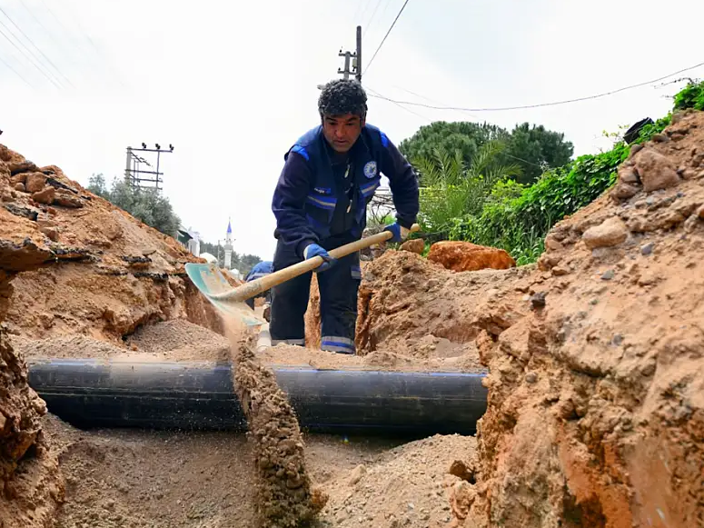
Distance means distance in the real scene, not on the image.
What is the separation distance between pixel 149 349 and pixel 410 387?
345 cm

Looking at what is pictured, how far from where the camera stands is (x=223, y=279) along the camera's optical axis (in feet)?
12.9

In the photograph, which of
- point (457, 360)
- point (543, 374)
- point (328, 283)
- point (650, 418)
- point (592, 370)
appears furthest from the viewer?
point (328, 283)

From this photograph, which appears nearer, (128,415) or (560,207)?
(128,415)

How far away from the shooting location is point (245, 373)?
259 centimetres

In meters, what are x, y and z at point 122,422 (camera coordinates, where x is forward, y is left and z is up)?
(2.64, 1.17, -0.81)

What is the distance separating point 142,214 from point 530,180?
1453cm

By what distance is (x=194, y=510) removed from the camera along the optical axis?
2140mm

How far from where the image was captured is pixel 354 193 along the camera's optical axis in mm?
4446

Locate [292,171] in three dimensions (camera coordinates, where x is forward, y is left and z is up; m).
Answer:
(4.12, 0.47, 0.71)

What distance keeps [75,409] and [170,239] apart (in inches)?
275

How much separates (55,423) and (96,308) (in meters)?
2.46

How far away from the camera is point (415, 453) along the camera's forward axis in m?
2.49

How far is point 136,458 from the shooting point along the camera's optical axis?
243cm

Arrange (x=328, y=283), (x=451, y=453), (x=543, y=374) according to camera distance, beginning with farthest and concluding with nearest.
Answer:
(x=328, y=283) > (x=451, y=453) > (x=543, y=374)

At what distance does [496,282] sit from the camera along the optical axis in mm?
5335

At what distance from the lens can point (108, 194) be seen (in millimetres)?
19331

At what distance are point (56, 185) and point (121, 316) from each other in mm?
2025

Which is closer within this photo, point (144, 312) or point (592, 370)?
point (592, 370)

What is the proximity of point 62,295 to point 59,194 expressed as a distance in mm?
1723

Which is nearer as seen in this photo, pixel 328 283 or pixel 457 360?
pixel 457 360

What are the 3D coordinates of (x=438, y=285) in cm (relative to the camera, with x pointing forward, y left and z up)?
(546, -85, -22)

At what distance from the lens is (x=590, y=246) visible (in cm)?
131
